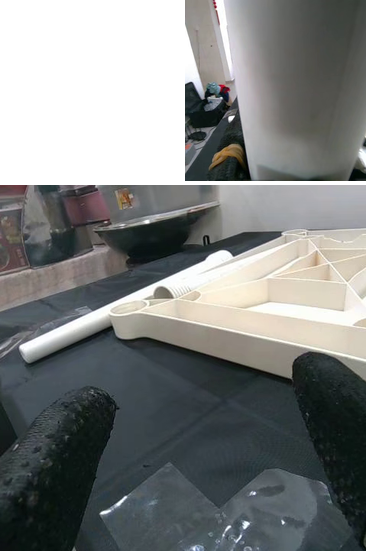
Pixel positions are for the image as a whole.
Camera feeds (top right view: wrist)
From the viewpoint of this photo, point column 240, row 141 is 6.6 cm away.
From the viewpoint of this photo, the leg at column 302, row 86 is 3.9 cm away.
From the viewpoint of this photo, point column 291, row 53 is 3.6 cm away.
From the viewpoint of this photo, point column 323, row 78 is 4.0 cm away.
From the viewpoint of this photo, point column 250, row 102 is 4.7 cm away.
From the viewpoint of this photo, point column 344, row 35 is 3.5 cm away.
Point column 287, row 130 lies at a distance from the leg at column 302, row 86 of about 1.5 cm.
